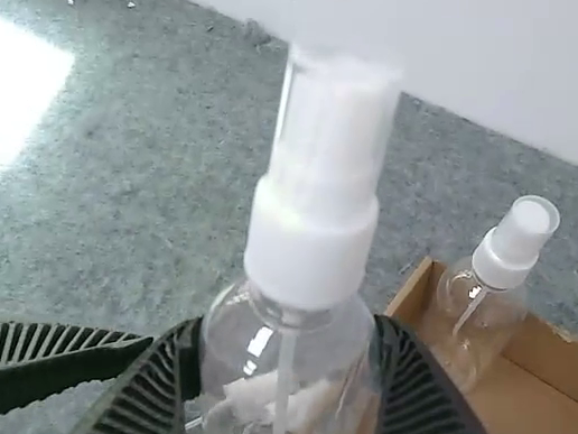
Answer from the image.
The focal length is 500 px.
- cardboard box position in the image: (x=567, y=357)
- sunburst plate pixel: Not in frame
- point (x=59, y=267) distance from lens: 376 mm
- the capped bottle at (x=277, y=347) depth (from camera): 110 mm
